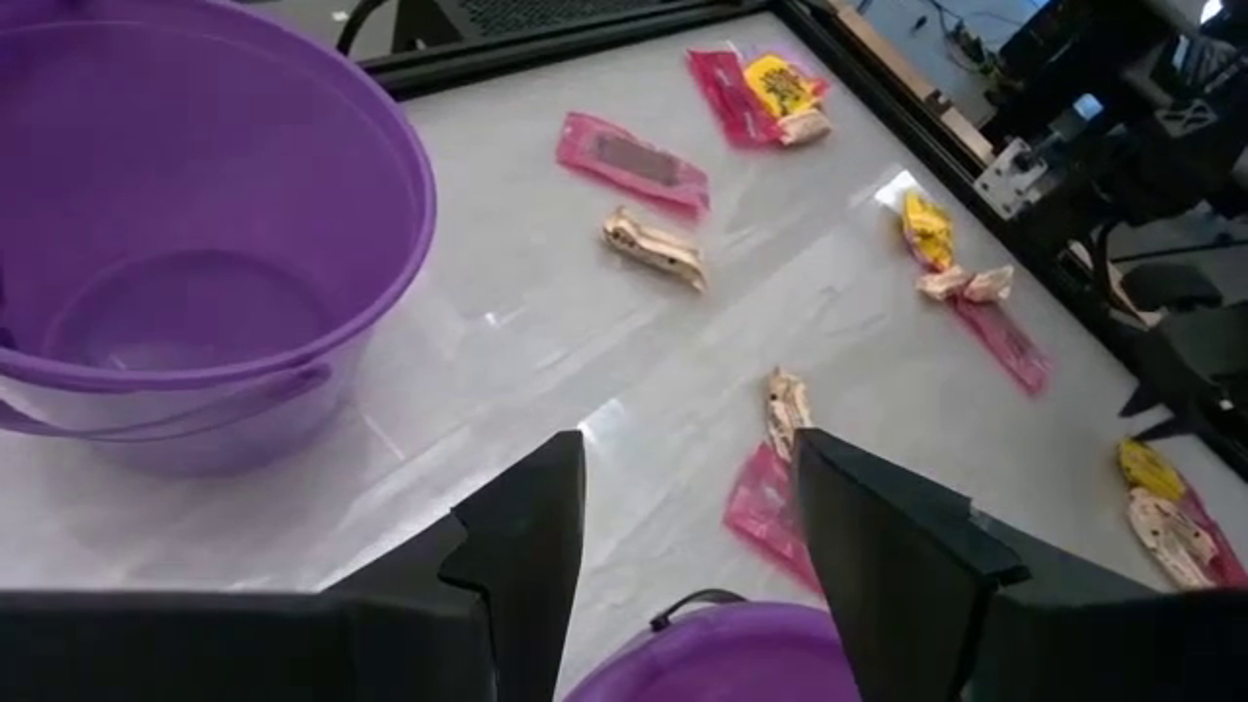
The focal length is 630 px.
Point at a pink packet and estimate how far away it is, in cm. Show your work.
Pixel: (599, 149)
Edges: (562, 134), (707, 191)
Span in pixels = √((707 − 562)² + (191 − 134)²) = 156 px
Real span ≈ 11.2 cm
Depth = focal length × real span / span in pixels = 630 × 11.2 / 156 = 45.2 cm
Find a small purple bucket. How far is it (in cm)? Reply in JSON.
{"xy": [743, 652], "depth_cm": 16.5}
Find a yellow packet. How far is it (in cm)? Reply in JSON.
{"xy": [925, 221], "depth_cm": 55.7}
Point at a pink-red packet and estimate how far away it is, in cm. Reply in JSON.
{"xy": [751, 129], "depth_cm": 53.1}
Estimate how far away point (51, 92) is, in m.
0.203
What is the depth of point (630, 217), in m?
0.395
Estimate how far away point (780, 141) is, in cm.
54.1
